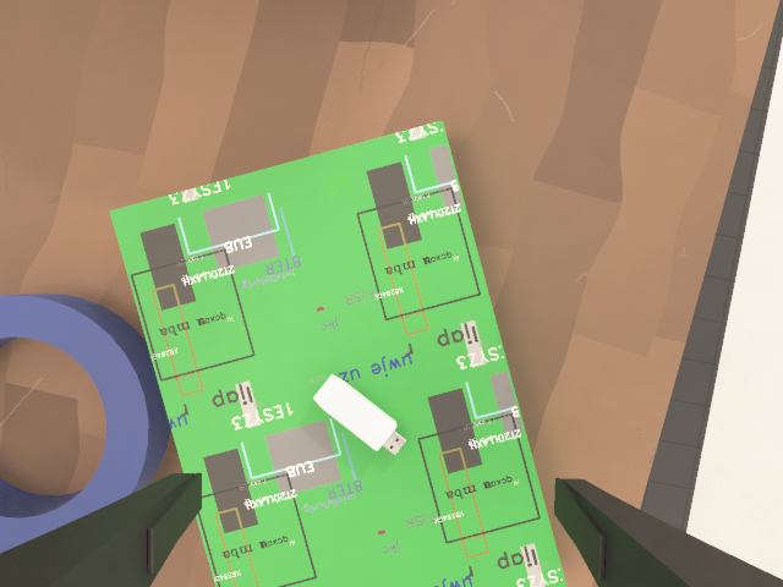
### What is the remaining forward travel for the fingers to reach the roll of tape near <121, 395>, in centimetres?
about 7.7 cm

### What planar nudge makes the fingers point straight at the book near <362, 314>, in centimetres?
left by 0.7 cm and up by 4.4 cm

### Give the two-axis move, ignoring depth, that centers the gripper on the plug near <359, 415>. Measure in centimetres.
left by 0.8 cm and up by 0.5 cm

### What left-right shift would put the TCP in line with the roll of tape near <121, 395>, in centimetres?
left by 10.8 cm

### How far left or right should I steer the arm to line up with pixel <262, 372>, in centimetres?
left by 4.8 cm

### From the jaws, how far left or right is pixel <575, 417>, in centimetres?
right by 8.9 cm

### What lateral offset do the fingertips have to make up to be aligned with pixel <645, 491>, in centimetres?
right by 12.2 cm

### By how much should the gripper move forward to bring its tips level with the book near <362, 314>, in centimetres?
about 7.1 cm

